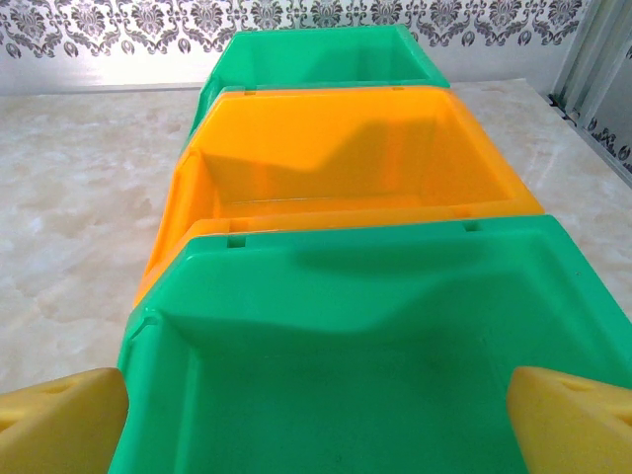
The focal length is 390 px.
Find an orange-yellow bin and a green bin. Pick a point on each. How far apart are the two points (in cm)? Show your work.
Orange-yellow bin: at (326, 158), depth ~ 25.6 cm
Green bin: at (362, 56), depth ~ 32.7 cm
Difference across the image ~ 10.7 cm
Depth difference = 32.7 - 25.6 = 7.1 cm
Total distance = sqrt(difference across the image**2 + depth difference**2) = sqrt(10.7**2 + 7.1**2) = 12.8 cm
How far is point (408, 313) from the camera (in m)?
0.18
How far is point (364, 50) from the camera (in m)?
0.33
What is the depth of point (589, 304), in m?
0.12
